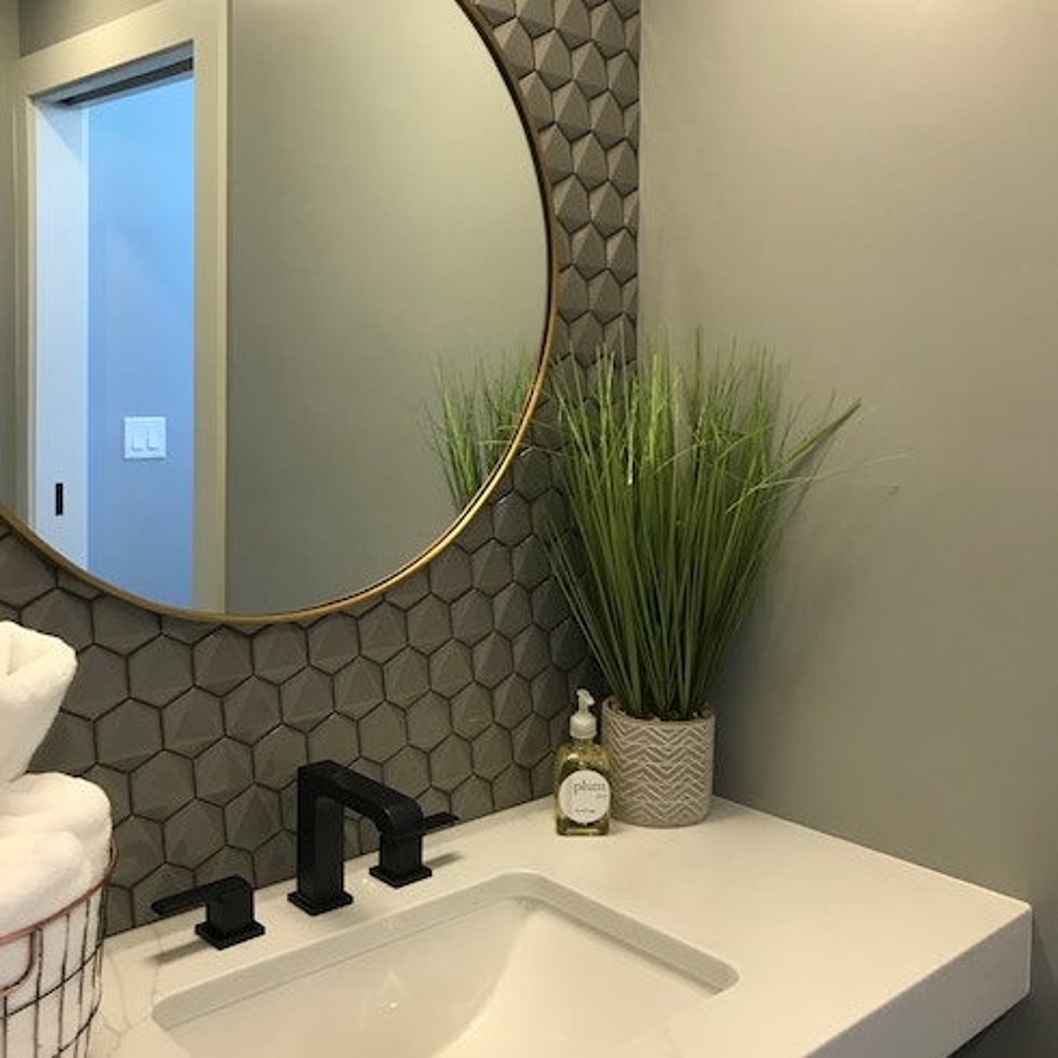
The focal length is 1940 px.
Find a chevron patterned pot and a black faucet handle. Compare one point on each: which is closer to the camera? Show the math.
Chevron patterned pot: pixel (659, 767), depth ≈ 236.1 cm
Black faucet handle: pixel (216, 910), depth ≈ 206.0 cm
Compare the depths: 206.0 < 236.1
Closer: black faucet handle
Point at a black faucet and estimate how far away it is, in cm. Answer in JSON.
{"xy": [331, 834], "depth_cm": 213.9}
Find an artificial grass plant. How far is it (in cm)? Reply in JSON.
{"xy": [672, 512], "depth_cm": 231.9}
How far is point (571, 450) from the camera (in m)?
2.409
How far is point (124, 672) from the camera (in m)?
2.051
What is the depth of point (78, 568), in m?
1.994
